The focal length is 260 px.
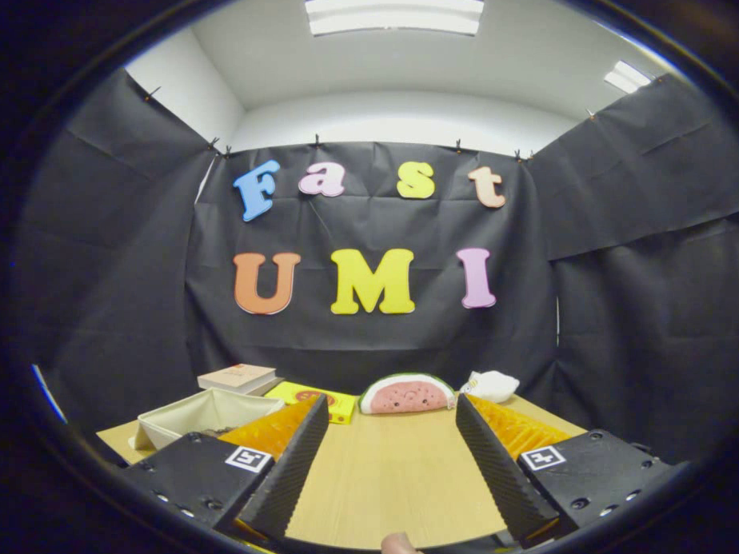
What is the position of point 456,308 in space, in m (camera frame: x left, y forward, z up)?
(-0.371, 1.060, -0.154)

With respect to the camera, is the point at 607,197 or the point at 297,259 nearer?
the point at 607,197

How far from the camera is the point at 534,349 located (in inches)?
37.16

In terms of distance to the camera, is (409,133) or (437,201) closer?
(437,201)

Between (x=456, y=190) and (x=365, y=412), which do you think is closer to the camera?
(x=365, y=412)

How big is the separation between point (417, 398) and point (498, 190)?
121.0cm

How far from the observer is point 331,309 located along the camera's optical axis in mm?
1099

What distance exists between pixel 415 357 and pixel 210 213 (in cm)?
137.7

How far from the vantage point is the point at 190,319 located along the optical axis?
41.79 inches

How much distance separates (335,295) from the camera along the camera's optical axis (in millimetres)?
1115

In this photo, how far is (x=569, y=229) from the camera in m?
0.881

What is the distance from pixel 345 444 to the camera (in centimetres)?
49.7

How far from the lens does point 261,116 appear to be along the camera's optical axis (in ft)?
4.934

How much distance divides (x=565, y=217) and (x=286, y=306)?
136.7cm

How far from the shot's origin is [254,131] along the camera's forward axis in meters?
1.453

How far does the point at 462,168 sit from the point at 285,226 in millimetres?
1008

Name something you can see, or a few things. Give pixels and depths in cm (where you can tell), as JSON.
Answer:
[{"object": "pale open box", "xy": [201, 414]}, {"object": "stacked book", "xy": [239, 377], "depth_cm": 71.2}, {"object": "watermelon-slice toy", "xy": [408, 392], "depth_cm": 70.1}, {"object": "yellow card", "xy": [343, 406], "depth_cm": 68.9}, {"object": "wooden table", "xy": [393, 477]}]

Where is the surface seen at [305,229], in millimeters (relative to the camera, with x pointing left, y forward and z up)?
(307, 1189, 257)
